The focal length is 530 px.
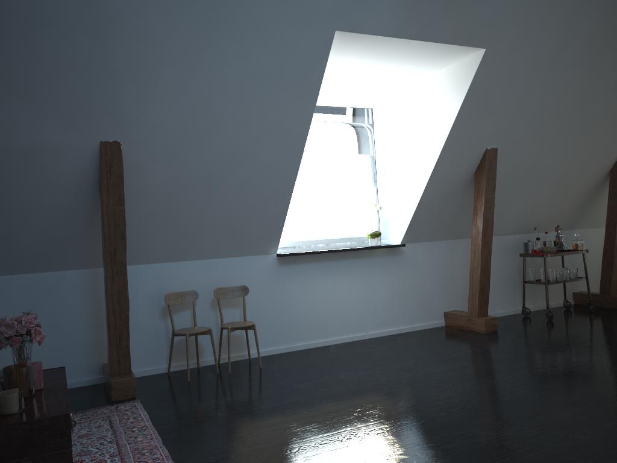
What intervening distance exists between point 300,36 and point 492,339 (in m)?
3.32

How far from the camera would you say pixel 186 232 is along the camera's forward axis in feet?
14.9

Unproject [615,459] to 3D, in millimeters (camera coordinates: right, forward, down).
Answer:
(1430, 2488, 1059)

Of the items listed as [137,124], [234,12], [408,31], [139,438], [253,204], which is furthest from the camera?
[253,204]

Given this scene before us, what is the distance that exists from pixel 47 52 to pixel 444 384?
11.2 feet

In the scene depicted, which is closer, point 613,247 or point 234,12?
point 234,12

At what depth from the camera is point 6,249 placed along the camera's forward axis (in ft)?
13.2

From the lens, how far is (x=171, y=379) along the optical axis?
4.40 m

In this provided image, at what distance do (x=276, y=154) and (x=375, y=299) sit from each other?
206cm

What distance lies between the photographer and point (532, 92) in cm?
503

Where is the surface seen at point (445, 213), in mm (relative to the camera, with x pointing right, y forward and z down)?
(1466, 5714, -190)

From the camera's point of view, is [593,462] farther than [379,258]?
No

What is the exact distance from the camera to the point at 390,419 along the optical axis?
3.17 m

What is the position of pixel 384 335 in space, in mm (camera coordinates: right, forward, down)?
(803, 5631, 1095)

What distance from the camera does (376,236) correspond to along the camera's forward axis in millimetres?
5580

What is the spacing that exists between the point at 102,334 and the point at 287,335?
1.68 m

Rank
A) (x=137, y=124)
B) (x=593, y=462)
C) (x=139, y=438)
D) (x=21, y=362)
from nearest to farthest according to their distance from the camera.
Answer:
(x=593, y=462)
(x=21, y=362)
(x=139, y=438)
(x=137, y=124)

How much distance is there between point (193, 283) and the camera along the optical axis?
15.7 feet

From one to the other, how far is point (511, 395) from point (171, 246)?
2.89 m

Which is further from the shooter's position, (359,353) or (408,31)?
(359,353)

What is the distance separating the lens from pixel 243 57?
3.74 metres

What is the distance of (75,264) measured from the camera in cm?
433

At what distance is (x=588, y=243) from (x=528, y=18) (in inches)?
147
